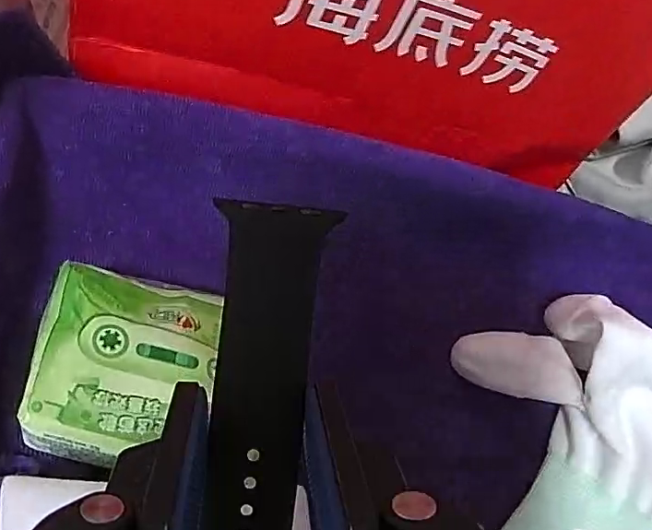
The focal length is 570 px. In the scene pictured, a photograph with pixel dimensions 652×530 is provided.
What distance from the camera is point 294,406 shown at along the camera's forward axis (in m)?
0.12

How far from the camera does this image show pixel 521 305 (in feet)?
0.81

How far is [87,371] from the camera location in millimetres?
139

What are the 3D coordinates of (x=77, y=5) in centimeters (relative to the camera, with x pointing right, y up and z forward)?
(-7.9, 8.5, 15.8)

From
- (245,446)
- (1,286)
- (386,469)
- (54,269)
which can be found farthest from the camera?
(54,269)

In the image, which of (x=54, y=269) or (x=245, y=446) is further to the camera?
(x=54, y=269)

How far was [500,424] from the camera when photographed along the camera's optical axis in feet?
0.71

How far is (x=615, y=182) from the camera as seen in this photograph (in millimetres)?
285

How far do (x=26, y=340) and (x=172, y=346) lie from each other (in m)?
0.04

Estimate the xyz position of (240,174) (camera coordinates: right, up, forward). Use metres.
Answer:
(-0.031, 0.032, 0.200)

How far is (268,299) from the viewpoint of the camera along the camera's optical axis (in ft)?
0.42

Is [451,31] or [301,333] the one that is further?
[451,31]

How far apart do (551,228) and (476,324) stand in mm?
62

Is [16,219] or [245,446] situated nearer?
[245,446]

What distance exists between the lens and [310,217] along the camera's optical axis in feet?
0.45

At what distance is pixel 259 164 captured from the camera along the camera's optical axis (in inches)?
7.91

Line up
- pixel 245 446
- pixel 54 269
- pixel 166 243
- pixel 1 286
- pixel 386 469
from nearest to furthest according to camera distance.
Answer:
pixel 386 469 → pixel 245 446 → pixel 1 286 → pixel 54 269 → pixel 166 243

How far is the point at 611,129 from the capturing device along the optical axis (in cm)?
22.1

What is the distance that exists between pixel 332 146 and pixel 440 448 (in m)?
0.12

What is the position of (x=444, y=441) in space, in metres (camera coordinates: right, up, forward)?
(0.046, -0.066, 0.206)

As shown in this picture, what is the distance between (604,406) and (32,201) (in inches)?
8.44

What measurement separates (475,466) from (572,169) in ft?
0.46

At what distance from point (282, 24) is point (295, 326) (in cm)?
9.9
